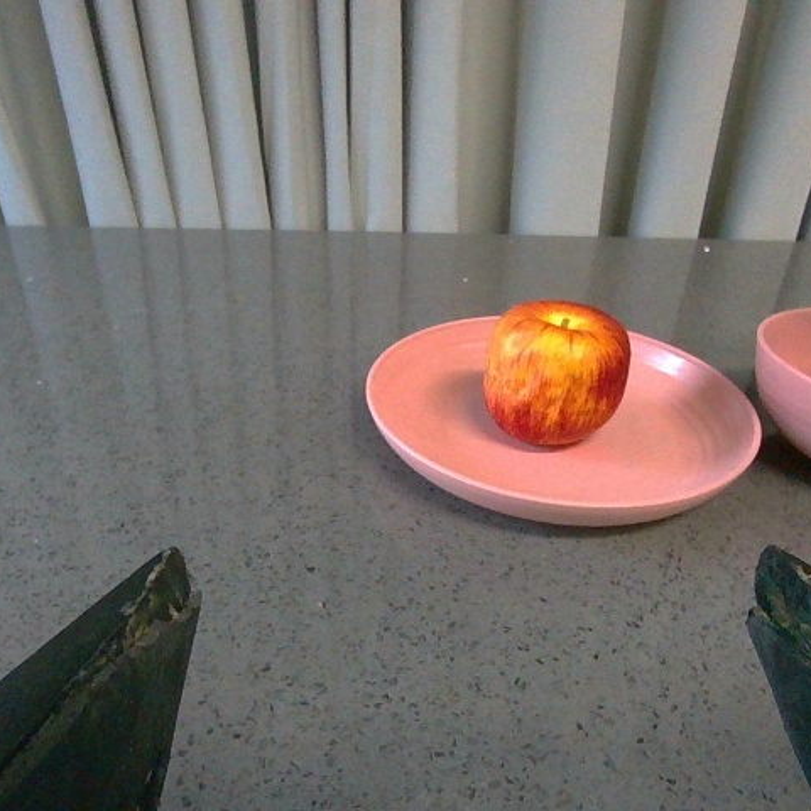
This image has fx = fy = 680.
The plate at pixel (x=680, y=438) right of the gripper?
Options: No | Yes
Yes
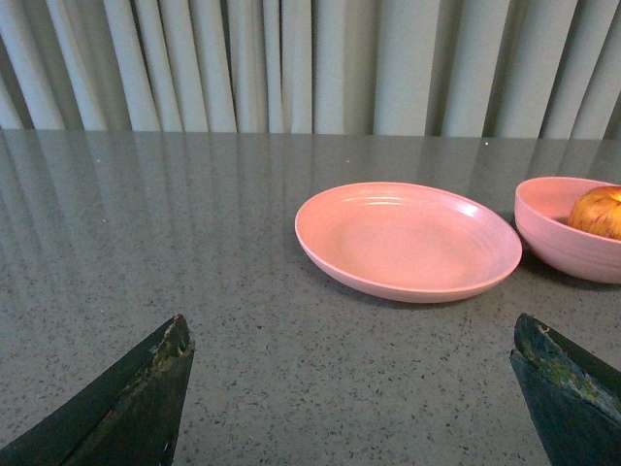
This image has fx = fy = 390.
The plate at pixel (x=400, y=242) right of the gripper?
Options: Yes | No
Yes
